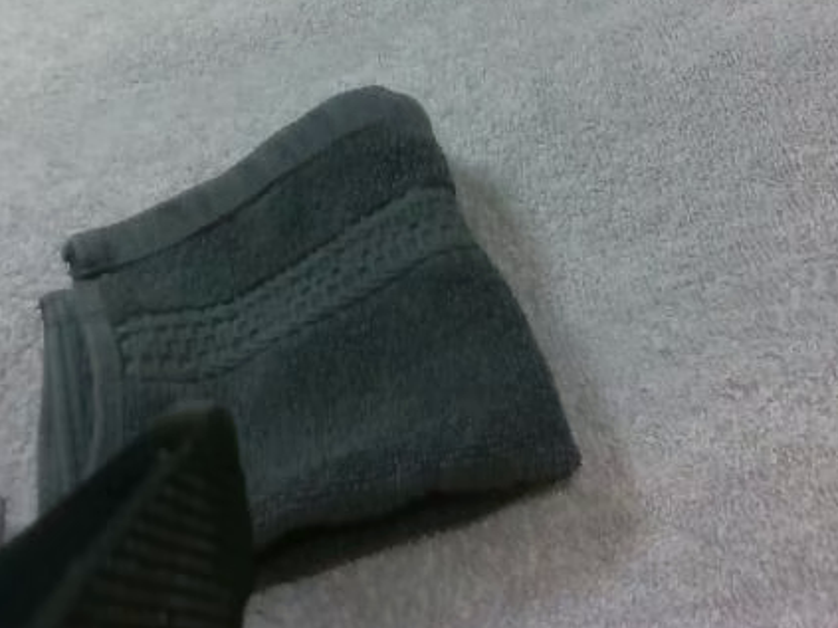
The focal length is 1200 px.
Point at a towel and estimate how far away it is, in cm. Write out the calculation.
Location: (314, 292)
Edges: (40, 428), (495, 271)
Size in the image = sqrt((495 - 40)^2 + (428 - 271)^2) = 481 px
Actual size: about 14.5 cm
Depth = focal length * actual size / size in the image = 1200 * 14.5 / 481 = 36.2 cm
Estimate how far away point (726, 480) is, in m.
0.357
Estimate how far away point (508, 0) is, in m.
0.490
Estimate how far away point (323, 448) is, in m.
0.357
